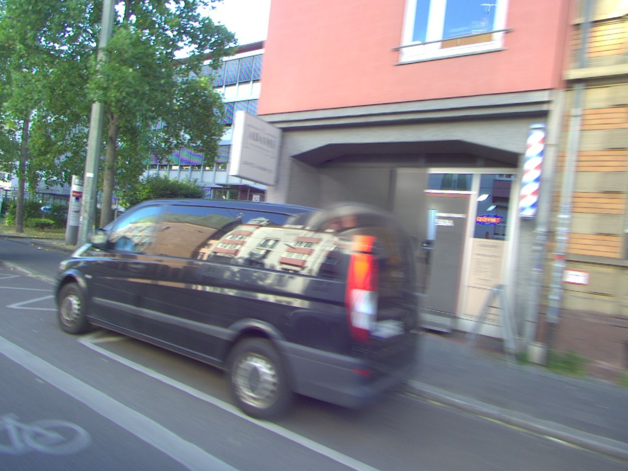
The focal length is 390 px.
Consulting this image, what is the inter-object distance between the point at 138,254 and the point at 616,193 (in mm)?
6649

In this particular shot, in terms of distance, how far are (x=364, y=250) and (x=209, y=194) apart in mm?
30036

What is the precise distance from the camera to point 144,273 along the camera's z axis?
13.8ft

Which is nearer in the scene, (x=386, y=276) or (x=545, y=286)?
(x=386, y=276)

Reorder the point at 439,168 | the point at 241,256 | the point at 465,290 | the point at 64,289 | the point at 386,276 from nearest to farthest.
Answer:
the point at 386,276 < the point at 241,256 < the point at 64,289 < the point at 465,290 < the point at 439,168

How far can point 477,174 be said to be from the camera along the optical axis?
7.76 m

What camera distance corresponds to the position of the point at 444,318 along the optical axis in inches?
291

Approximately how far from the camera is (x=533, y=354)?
6.13 m

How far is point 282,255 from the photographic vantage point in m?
3.46

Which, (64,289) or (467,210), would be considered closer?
(64,289)

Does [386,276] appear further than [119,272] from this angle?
No

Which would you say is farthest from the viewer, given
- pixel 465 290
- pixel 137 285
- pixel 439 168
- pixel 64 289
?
pixel 439 168

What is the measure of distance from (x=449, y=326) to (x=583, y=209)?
2.85m

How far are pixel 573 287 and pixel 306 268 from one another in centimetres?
494

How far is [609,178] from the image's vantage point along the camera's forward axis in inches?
232

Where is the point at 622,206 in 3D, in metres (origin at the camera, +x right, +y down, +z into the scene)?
(4.49, -0.41, 5.83)

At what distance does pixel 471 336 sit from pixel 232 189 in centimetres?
2534

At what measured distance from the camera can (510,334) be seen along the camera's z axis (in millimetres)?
6251

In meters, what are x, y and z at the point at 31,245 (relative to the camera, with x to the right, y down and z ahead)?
(-11.34, 0.37, 15.11)

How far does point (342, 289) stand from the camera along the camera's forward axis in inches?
118

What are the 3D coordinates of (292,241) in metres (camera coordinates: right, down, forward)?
(-0.18, 0.05, 3.21)

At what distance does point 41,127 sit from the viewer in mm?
14711

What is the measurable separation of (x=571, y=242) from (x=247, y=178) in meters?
5.77
